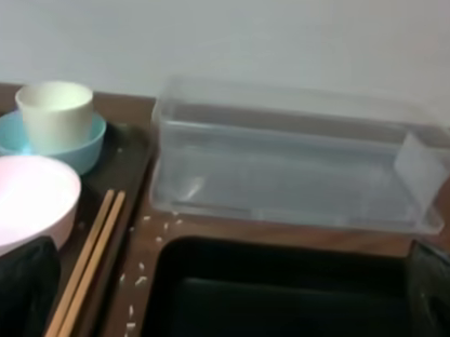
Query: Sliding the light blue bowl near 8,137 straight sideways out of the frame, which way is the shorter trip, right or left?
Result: left
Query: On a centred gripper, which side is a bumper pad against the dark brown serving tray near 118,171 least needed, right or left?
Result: right
